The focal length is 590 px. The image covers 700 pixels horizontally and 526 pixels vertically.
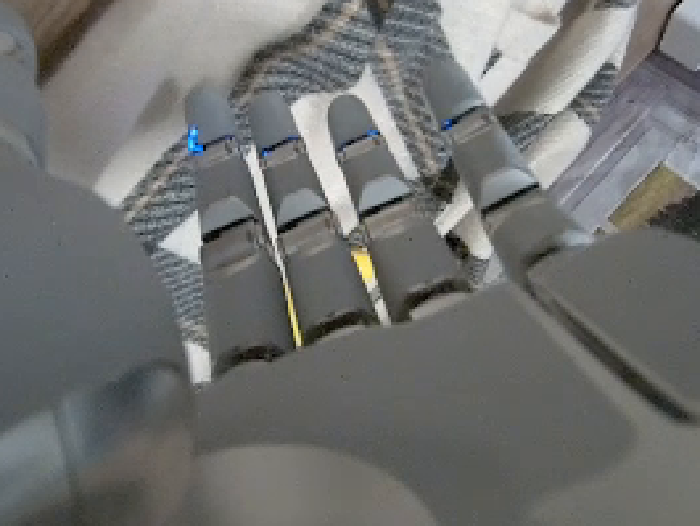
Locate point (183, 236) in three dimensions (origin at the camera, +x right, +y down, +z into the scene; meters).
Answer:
(-0.073, -0.011, 0.246)

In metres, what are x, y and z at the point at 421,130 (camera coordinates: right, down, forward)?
(0.035, -0.063, 0.302)

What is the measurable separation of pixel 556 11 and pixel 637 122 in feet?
1.151

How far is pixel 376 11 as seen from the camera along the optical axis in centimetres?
21.7

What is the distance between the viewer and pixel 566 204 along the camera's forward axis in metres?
0.658

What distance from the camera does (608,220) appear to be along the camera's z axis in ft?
2.107

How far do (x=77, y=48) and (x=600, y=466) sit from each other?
0.507 feet

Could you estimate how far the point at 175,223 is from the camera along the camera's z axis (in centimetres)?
23.5

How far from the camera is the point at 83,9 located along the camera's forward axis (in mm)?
149

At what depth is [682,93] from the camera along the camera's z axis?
646mm

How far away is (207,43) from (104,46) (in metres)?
0.033

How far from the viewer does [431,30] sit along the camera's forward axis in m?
0.248

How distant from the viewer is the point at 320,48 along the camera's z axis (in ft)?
0.691

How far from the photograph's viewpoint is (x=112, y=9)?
0.153m

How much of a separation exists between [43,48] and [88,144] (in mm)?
32

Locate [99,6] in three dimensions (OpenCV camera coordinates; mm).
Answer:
(-71, -66, 151)
